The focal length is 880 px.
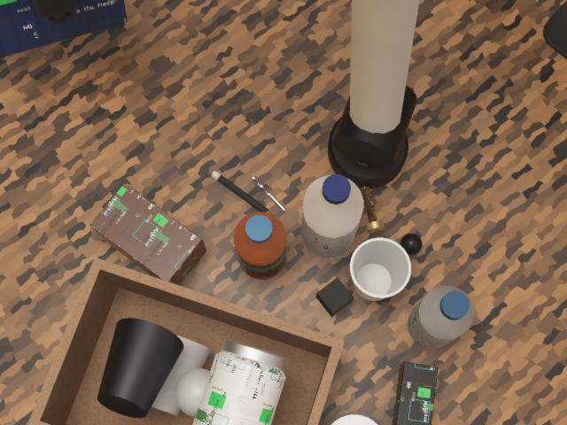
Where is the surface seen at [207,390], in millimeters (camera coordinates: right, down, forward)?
(-81, 190, 943)

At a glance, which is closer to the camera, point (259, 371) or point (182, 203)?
point (259, 371)

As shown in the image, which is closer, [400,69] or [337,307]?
[400,69]

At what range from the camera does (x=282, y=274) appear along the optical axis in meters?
1.125

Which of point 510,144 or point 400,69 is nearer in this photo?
point 400,69

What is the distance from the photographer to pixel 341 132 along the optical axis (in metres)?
1.030

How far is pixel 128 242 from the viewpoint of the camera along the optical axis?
1.070 metres

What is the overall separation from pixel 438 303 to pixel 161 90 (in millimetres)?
480

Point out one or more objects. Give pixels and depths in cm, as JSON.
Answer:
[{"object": "bottle", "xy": [330, 216], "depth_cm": 96.8}, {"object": "box", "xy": [149, 235], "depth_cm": 107.1}]

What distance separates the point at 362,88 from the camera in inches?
35.76

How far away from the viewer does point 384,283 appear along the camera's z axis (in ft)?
3.667

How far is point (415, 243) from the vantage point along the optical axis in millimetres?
1107

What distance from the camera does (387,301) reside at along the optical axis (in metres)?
1.116

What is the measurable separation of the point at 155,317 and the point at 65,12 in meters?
0.384

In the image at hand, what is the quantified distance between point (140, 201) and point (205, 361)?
214 mm

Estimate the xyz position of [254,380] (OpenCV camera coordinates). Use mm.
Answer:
(-30, 176, 927)

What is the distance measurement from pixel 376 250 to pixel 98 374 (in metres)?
0.375

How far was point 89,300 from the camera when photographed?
100.2cm
